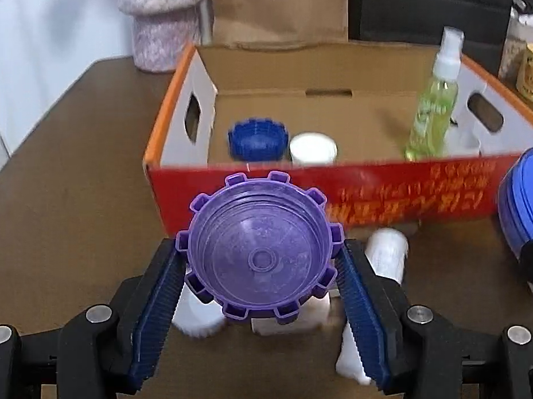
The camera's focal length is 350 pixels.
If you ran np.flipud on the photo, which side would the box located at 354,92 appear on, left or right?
right
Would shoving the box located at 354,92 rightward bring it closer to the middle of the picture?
no
